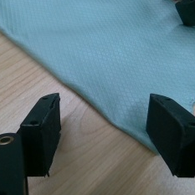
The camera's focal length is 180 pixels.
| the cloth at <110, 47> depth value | 137 mm |
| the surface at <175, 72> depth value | 130 mm |
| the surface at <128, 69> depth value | 129 mm |
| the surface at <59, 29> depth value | 143 mm |
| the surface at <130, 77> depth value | 126 mm |
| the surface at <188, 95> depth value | 122 mm |
